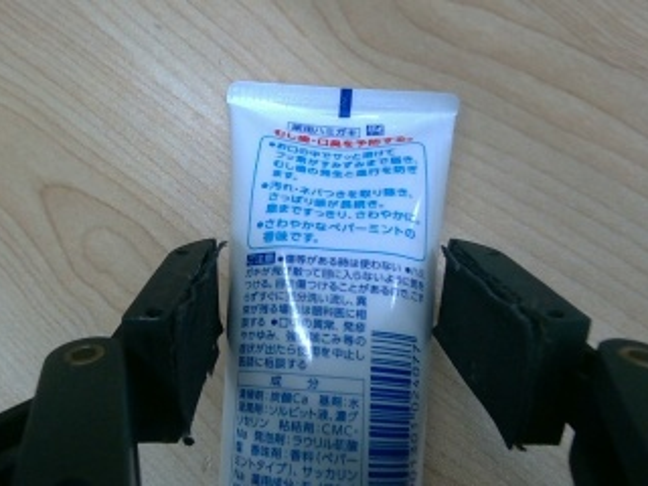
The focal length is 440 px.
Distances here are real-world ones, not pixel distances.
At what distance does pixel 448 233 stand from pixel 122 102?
0.10 metres

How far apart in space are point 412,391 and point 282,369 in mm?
27

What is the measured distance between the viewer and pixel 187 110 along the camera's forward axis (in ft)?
0.41

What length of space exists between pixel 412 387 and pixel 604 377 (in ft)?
0.12

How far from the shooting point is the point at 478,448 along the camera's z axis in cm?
11.2

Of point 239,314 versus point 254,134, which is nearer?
point 239,314

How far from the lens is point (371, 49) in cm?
12.9

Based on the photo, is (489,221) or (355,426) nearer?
(355,426)

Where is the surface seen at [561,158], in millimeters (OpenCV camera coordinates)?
(65, -23, 125)

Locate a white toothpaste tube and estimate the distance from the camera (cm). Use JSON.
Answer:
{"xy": [341, 183], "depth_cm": 10.3}

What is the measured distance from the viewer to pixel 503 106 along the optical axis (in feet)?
0.42

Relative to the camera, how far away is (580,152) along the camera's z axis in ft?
0.41

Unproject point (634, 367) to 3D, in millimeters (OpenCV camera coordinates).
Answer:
(44, 18, 65)

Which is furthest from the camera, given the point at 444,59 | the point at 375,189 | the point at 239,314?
the point at 444,59

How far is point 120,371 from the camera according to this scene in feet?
0.20

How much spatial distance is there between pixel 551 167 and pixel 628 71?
0.04 metres

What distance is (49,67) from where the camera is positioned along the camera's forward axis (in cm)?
12.8

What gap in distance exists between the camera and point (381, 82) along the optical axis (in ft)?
0.42
